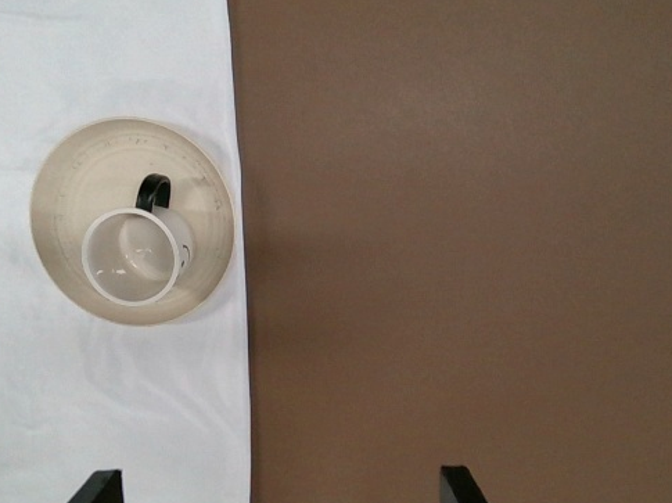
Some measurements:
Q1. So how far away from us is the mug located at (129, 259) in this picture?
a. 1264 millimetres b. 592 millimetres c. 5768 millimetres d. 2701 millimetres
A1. b.

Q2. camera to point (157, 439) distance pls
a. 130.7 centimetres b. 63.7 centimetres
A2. b.

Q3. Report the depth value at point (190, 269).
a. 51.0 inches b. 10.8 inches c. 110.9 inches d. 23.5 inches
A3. d.

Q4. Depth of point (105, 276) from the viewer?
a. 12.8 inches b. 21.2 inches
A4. b.

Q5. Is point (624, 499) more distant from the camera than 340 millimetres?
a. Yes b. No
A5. a.

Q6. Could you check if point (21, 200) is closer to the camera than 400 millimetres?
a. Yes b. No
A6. b.

